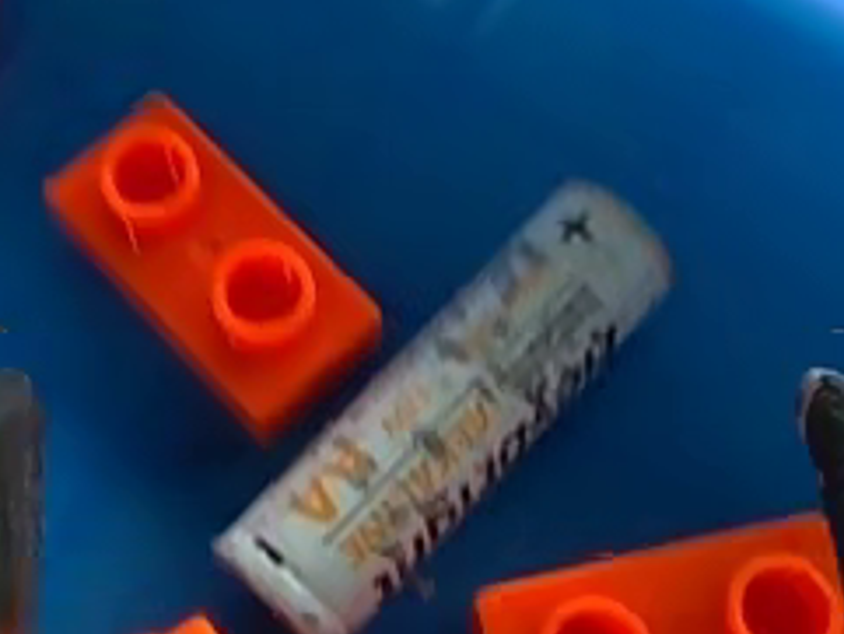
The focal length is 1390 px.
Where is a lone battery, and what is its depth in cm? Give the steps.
Position in the image: (443, 415)
Edge pixels: (270, 604), (639, 221)
Span in the image = √((639 - 270)² + (604 - 221)²) = 532 px
True span ≈ 4.9 cm
Distance from the camera = focal length × true span / span in the image = 1390 × 4.9 / 532 = 12.8 cm
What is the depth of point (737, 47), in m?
0.139
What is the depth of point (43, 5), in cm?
14.6
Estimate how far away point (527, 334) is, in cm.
12.3
